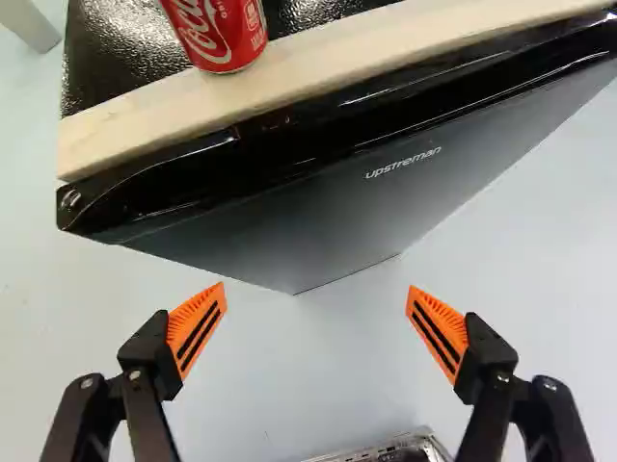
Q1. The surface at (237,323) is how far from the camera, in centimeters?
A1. roughly 87.2 centimeters

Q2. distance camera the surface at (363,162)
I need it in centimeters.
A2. roughly 17.9 centimeters

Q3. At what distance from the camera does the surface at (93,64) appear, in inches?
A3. roughly 6.9 inches

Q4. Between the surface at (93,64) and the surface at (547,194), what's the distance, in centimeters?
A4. roughly 137.7 centimeters

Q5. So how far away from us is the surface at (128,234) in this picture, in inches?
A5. roughly 6.4 inches

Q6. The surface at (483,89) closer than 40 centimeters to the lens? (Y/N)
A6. Y

